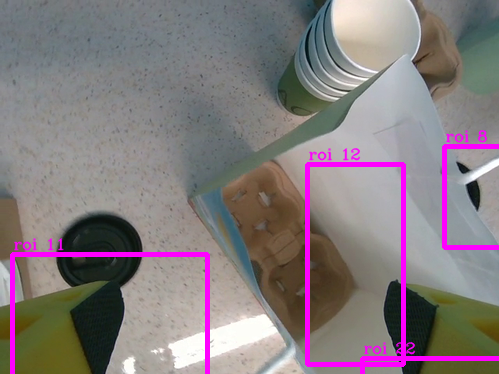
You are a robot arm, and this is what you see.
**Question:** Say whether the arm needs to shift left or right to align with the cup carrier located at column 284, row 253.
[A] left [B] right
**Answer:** B

